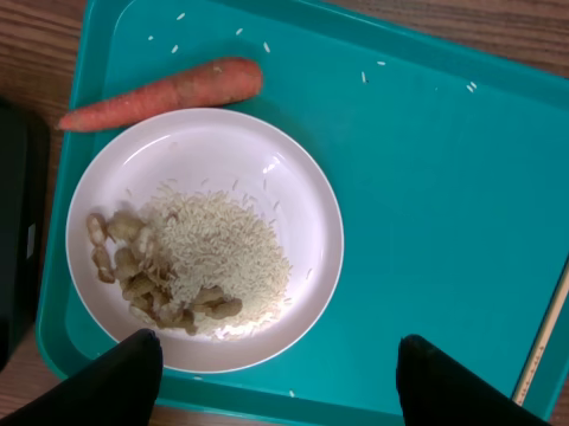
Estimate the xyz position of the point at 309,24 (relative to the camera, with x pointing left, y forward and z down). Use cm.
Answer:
(-1.7, 25.4, -12.5)

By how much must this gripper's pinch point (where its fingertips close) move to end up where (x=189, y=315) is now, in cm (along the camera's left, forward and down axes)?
(6.5, 17.2, 3.7)

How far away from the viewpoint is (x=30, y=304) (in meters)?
0.259

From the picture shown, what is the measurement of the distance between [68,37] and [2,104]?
62mm

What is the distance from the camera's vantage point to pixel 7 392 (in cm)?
28.9

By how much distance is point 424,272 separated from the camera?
301 millimetres

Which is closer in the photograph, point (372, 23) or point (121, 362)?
point (121, 362)

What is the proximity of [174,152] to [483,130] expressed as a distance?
22.3 centimetres

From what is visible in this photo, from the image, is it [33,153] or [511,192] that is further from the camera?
[511,192]

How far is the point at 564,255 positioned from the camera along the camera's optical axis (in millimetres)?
311

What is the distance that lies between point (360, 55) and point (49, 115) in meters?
0.215

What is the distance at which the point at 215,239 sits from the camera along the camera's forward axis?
264 mm

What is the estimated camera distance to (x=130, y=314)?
0.890 ft

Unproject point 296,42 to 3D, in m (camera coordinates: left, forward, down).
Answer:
(-0.008, 0.259, -0.115)

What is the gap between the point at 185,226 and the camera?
262 mm

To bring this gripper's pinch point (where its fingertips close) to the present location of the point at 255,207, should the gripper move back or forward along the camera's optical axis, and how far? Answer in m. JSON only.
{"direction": "forward", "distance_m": 0.176}

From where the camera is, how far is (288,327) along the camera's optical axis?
283 mm

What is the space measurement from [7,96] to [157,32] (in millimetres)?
107

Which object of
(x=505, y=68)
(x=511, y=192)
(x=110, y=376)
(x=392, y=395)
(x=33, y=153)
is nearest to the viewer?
(x=110, y=376)

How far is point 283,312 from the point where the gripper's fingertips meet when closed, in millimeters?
195

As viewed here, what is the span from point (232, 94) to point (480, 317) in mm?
261

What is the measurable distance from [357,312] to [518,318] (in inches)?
5.43

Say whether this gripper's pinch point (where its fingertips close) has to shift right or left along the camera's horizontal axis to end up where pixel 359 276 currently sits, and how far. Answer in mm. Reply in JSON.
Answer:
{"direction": "right", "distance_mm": 60}

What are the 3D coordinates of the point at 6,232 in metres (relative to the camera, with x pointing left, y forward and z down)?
(0.192, 0.262, 0.013)

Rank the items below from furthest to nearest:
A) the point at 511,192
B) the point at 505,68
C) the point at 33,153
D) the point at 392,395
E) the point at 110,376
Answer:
the point at 392,395
the point at 511,192
the point at 505,68
the point at 33,153
the point at 110,376

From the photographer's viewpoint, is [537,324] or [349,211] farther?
[537,324]

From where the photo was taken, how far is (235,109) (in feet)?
0.868
